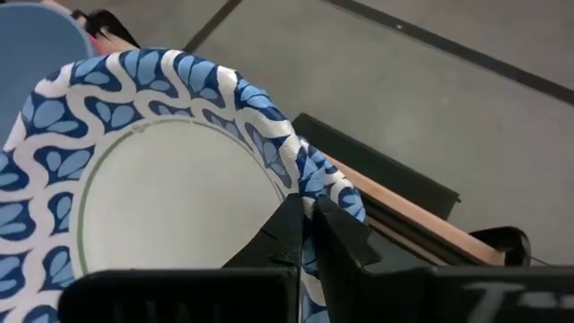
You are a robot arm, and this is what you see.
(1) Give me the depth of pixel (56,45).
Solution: about 0.234m
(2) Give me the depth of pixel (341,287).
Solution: about 0.073m
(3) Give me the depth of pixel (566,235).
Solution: about 1.021m
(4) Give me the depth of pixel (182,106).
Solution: about 0.124m
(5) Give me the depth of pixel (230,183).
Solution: about 0.132m
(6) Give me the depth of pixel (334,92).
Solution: about 1.293m
